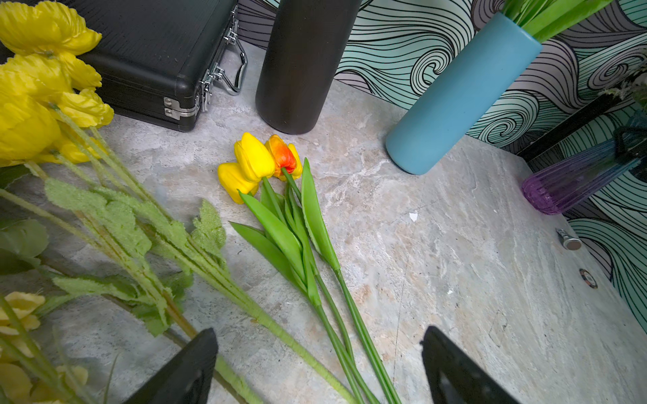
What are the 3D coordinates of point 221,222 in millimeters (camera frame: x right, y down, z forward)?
(-105, 16, 244)

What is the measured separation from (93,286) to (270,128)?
0.264 meters

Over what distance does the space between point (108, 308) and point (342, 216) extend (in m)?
0.246

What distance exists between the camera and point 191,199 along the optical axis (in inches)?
9.57

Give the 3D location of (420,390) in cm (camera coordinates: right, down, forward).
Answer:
(10.4, 17.7, 23.3)

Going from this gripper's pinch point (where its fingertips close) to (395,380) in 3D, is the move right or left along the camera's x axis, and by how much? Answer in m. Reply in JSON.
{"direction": "right", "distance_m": 0.076}

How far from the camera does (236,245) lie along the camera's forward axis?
0.778 ft

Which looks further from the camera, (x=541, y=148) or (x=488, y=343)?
(x=541, y=148)

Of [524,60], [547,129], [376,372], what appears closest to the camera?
[376,372]

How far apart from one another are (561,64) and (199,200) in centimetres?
84.6

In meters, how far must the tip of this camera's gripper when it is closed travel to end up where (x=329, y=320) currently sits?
0.151

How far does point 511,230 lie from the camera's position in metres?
0.469

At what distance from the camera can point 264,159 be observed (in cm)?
22.6

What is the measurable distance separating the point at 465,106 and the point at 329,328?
0.333 metres

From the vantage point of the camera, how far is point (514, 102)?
0.627 meters

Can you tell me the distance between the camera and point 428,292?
303mm

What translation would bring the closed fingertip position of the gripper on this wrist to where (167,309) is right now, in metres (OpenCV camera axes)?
(-0.112, 0.021, 0.072)

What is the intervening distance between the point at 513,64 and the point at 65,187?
1.479 ft

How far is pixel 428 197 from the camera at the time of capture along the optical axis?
415 millimetres

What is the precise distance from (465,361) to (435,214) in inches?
14.26

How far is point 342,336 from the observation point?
22.9cm

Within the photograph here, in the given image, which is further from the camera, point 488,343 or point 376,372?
point 488,343

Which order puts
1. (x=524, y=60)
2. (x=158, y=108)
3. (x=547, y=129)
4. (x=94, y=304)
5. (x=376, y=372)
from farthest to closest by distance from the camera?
(x=547, y=129), (x=524, y=60), (x=158, y=108), (x=376, y=372), (x=94, y=304)

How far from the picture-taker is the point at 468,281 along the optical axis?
0.342 meters

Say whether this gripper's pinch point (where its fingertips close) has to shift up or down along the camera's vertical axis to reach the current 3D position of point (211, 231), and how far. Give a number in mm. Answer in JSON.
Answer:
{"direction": "up", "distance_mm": 27}

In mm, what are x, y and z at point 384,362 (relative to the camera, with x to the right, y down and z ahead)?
(68, 151, 234)

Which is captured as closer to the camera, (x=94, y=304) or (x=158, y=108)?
(x=94, y=304)
